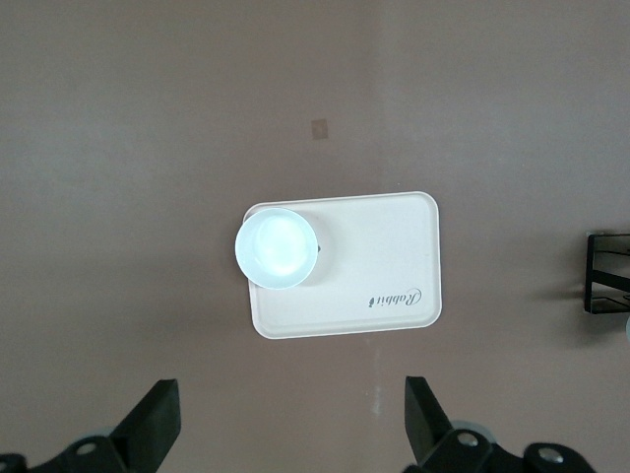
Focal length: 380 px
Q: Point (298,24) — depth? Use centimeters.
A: Approximately 56.7 centimeters
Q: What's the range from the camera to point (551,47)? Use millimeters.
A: Approximately 578 millimeters
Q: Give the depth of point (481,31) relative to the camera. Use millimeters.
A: Approximately 573 millimeters
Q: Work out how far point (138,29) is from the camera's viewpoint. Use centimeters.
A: Approximately 56.4 centimeters
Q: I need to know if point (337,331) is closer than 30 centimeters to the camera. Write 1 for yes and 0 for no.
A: 0
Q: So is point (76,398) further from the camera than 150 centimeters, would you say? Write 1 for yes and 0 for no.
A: 0
